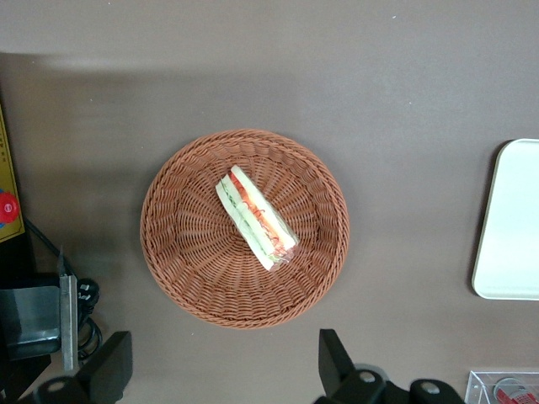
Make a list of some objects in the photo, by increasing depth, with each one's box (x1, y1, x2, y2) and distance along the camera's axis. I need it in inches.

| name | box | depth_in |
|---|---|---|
| wrapped sandwich | [216, 166, 298, 270] | 15.5 |
| red emergency stop button | [0, 192, 19, 224] | 17.0 |
| round wicker basket | [141, 130, 350, 328] | 19.9 |
| white plastic tray | [472, 139, 539, 300] | 21.3 |

